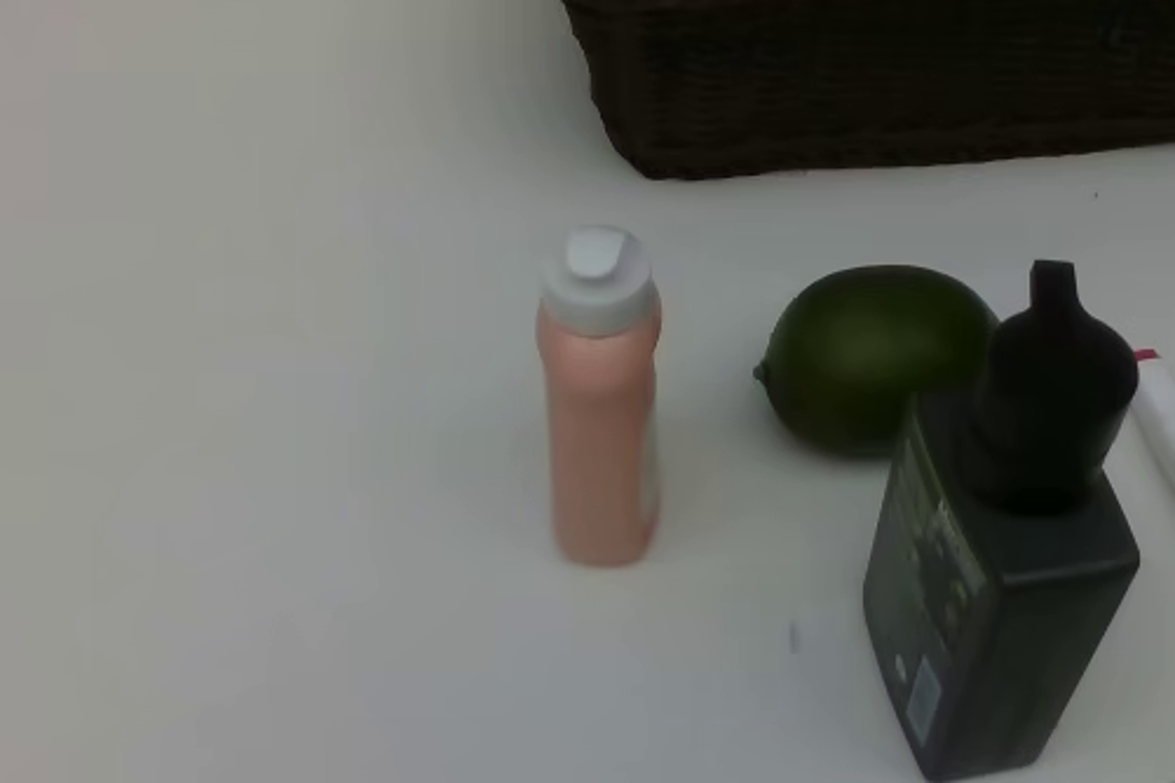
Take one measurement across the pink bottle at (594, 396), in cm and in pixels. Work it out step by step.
Real size ≈ 2.9 cm
Endpoints: (547, 396), (655, 396)
Apparent size = 655 − 547 = 108 px
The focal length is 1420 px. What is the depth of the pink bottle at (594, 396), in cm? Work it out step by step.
Distance from the camera = focal length × real size ÷ apparent size = 1420 × 2.9 ÷ 108 = 38.1 cm
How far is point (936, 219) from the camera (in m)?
0.534
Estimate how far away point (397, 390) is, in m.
0.480
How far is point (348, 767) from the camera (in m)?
0.395
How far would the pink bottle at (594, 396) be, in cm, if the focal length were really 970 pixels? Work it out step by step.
Distance from the camera = focal length × real size ÷ apparent size = 970 × 2.9 ÷ 108 = 26.0 cm
